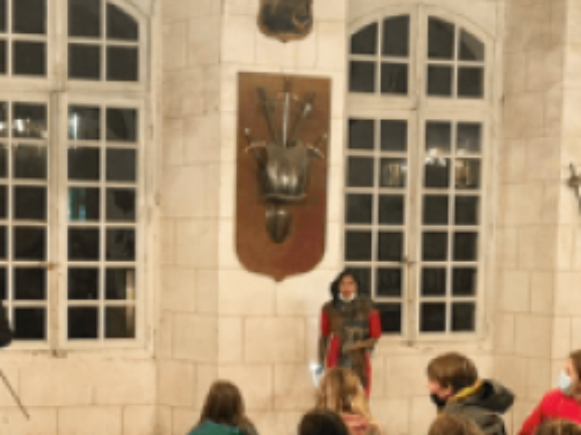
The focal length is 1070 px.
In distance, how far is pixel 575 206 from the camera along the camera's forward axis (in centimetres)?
825

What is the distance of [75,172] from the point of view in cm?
755

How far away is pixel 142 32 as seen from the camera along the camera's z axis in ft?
25.4

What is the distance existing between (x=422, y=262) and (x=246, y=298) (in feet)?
5.65

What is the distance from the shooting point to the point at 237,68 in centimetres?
735

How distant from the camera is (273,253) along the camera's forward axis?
24.4ft

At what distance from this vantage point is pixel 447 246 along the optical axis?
8582 mm

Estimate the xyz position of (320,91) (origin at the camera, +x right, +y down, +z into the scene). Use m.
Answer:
(0.20, -0.87, 7.58)

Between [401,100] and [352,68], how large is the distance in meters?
0.46

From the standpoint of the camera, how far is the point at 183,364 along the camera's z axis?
7512 mm

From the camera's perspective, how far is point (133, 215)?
769 cm

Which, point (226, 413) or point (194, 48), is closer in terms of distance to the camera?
point (226, 413)

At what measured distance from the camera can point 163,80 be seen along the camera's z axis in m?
7.72

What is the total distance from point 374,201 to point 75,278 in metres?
2.38

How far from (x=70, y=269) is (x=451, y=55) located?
3.43 metres

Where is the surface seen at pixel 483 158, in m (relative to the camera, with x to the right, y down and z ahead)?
(1.51, -0.45, 8.71)

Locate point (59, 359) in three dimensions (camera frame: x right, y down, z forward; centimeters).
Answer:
(-162, 99, 737)

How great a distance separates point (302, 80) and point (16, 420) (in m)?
3.08

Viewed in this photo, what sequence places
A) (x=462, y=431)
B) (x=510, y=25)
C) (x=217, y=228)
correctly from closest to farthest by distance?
(x=462, y=431)
(x=217, y=228)
(x=510, y=25)

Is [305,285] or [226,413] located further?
[305,285]

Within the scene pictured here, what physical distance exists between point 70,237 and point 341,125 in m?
2.07

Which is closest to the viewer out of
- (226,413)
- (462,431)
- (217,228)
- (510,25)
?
(462,431)

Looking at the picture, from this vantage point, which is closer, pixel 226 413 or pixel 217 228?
pixel 226 413
